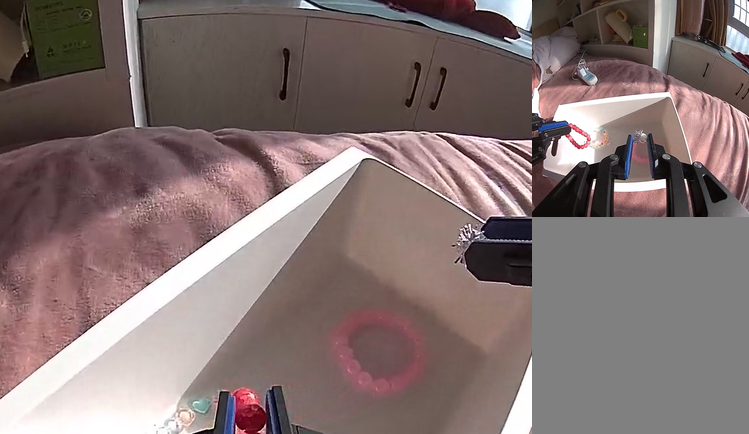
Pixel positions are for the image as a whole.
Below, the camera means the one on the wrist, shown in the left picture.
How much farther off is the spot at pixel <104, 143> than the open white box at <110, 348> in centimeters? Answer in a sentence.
From the camera, the spot at pixel <104, 143> is more distant than the open white box at <110, 348> by 28.2 cm.
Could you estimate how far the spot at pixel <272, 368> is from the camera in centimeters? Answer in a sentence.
The range from the camera to the spot at pixel <272, 368> is 25.7 cm.
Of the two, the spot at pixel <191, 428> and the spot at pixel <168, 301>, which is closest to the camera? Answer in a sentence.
From the camera's viewpoint, the closer of the spot at pixel <191, 428> and the spot at pixel <168, 301> is the spot at pixel <168, 301>.
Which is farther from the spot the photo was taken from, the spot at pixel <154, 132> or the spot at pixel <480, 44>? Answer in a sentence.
Of the spot at pixel <154, 132> and the spot at pixel <480, 44>, the camera is farther from the spot at pixel <480, 44>.
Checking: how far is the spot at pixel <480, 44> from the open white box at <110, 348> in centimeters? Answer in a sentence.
The spot at pixel <480, 44> and the open white box at <110, 348> are 115.3 cm apart.
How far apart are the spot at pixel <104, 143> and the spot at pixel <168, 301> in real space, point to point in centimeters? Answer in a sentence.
The spot at pixel <104, 143> and the spot at pixel <168, 301> sit about 32.5 cm from each other.
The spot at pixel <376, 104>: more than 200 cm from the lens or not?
no
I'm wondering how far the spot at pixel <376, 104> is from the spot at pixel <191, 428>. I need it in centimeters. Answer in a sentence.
The spot at pixel <191, 428> and the spot at pixel <376, 104> sit about 95.3 cm from each other.
